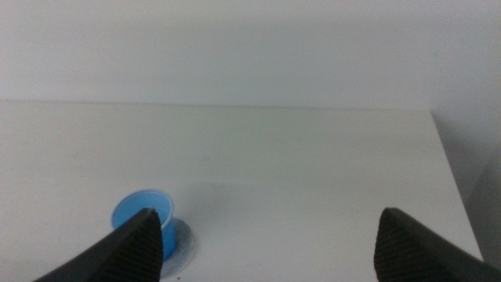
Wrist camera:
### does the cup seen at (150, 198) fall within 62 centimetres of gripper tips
Yes.

